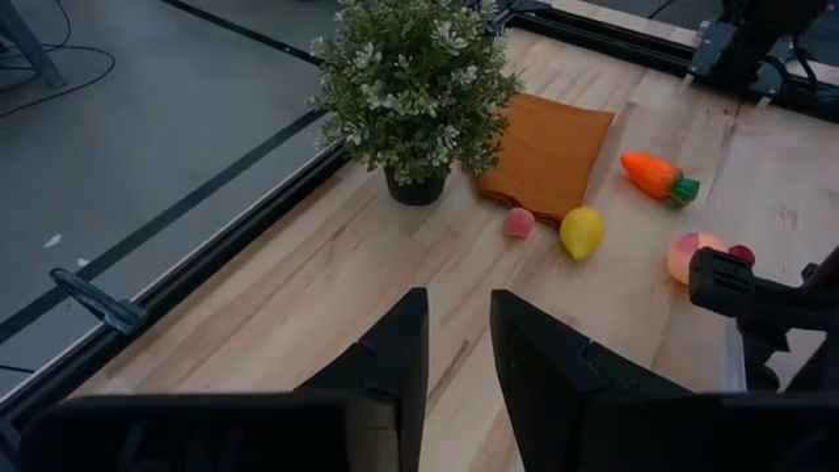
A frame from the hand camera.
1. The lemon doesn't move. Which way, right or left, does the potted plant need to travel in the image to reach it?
right
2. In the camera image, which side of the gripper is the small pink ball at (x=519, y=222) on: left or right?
right
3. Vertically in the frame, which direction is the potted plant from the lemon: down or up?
up
